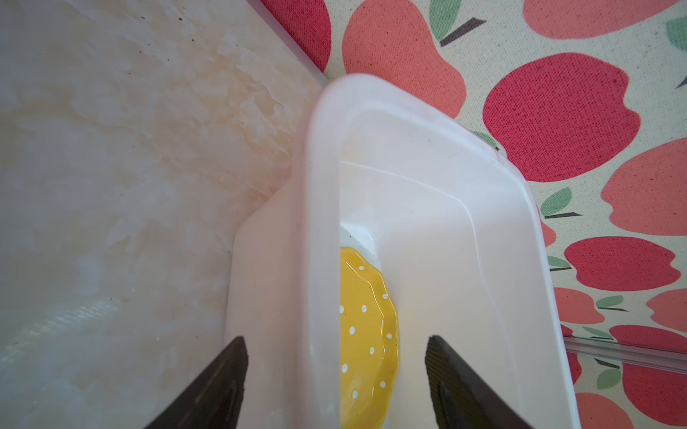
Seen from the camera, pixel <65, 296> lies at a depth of 0.156 meters.
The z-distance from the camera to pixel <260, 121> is 0.264 meters.
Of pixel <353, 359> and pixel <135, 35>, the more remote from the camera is pixel <353, 359>.
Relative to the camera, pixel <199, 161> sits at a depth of 0.220 meters.
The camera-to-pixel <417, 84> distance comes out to 0.326 meters.
